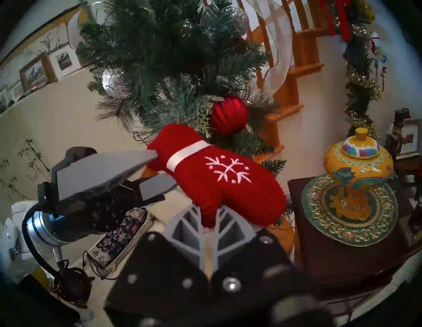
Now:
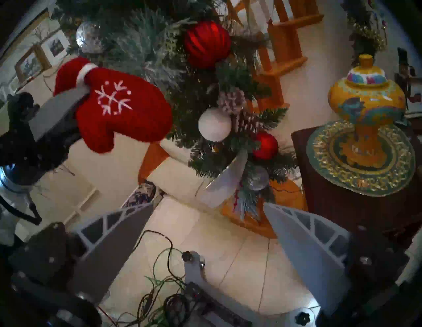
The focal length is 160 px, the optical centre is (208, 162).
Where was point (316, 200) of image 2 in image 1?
[309, 249]
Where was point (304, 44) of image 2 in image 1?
[302, 92]
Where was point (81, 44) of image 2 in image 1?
[107, 88]
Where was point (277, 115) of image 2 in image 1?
[277, 167]
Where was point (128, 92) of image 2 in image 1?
moved
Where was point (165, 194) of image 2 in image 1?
[156, 220]
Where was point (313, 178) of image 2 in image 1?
[306, 224]
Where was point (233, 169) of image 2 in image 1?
hidden
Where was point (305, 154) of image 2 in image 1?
[300, 203]
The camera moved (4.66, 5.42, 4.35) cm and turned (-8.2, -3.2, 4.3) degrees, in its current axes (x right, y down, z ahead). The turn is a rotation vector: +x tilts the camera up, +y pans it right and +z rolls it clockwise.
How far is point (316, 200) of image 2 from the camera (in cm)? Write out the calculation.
Same point in image 1: (309, 249)
Lens distortion: too large to triangulate
Depth ≈ 28.7 cm
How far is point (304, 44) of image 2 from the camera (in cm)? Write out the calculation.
Same point in image 1: (302, 92)
Lens distortion: too large to triangulate
Depth ≈ 68.8 cm
